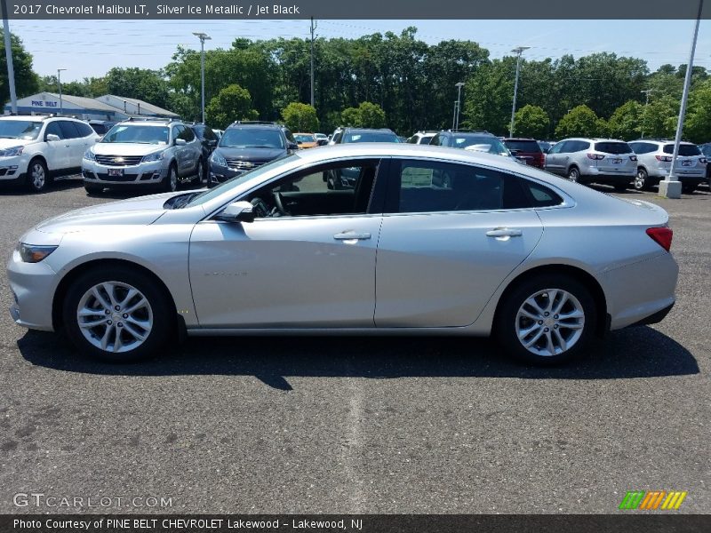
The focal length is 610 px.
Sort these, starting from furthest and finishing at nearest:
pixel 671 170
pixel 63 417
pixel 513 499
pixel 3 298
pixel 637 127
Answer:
pixel 637 127 > pixel 671 170 > pixel 3 298 > pixel 63 417 > pixel 513 499

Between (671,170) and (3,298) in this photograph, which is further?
(671,170)

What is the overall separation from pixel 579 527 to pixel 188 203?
137 inches

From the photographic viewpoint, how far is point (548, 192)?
15.3ft

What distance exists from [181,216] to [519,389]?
2696mm

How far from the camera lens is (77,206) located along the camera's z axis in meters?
12.3

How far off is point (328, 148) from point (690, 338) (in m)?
3.58

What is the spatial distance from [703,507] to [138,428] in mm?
3013

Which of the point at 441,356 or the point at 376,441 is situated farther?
the point at 441,356

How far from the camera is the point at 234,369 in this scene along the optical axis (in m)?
4.39

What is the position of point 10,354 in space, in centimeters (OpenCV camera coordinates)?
(-257, 66, 454)

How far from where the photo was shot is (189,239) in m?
4.32

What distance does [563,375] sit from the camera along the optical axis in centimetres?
451

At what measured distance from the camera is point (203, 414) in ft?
12.2

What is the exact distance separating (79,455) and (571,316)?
340 cm

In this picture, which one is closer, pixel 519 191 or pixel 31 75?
pixel 519 191

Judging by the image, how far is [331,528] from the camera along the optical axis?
2.74 meters

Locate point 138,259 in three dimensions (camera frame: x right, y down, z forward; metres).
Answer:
(-1.52, -0.05, 4.27)

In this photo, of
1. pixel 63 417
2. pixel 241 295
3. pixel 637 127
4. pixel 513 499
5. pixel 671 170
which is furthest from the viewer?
pixel 637 127

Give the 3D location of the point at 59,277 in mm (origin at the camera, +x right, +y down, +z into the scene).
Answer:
(-2090, 78, 4301)

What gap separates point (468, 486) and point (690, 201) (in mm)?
18070

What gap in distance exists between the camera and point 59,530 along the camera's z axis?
2670mm

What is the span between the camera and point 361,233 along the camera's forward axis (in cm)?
435
